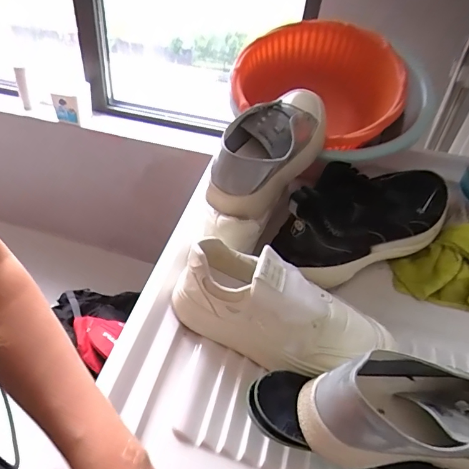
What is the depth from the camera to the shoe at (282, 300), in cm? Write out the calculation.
Edge pixels: (192, 245), (392, 350)
Real span parallel to the image plane ≈ 25.9 cm
Apparent span = √((392 − 192)² + (350 − 245)²) = 226 px
Focal length ≈ 420 px
Distance = focal length × real span ÷ apparent span = 420 × 25.9 ÷ 226 = 48.1 cm
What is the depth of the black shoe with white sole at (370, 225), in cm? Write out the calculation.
Edge pixels: (274, 250), (442, 177)
Real span parallel to the image plane ≈ 26.1 cm
Apparent span = √((442 − 274)² + (250 − 177)²) = 183 px
Distance = focal length × real span ÷ apparent span = 420 × 26.1 ÷ 183 = 59.9 cm
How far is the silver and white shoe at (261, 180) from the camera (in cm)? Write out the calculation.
Edge pixels: (308, 89), (208, 236)
Real span parallel to the image plane ≈ 24.1 cm
Apparent span = √((308 − 208)² + (236 − 89)²) = 178 px
Distance = focal length × real span ÷ apparent span = 420 × 24.1 ÷ 178 = 56.9 cm
